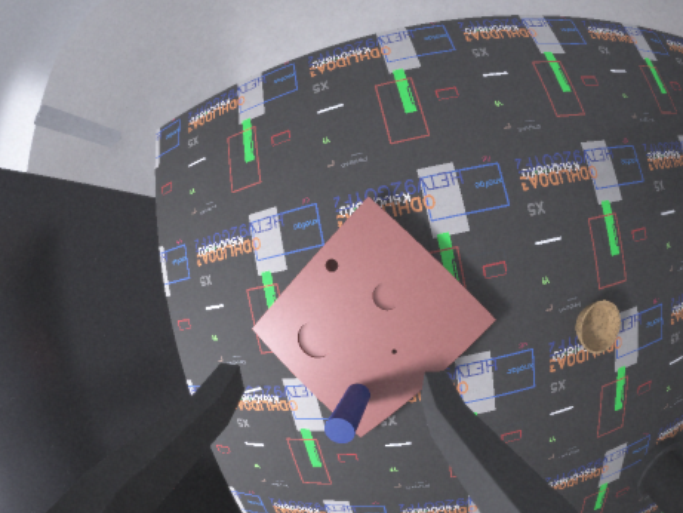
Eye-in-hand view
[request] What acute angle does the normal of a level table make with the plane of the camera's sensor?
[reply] approximately 75°
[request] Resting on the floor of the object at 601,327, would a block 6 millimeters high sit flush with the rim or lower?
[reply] yes
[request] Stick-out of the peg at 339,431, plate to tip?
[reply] approximately 66 millimeters
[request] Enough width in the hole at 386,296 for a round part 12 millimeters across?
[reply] yes
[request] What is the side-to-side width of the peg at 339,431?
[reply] approximately 23 millimeters
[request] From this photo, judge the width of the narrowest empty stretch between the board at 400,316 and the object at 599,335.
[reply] approximately 86 millimeters
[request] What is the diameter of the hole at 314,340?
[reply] approximately 36 millimeters
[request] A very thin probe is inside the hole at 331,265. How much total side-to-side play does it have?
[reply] approximately 12 millimeters
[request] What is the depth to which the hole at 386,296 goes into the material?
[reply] approximately 3 millimeters
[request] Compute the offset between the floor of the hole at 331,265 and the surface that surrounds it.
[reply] approximately 13 millimeters
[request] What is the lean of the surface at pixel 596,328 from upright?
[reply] approximately 89°
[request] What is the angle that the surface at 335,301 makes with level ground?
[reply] approximately 0°
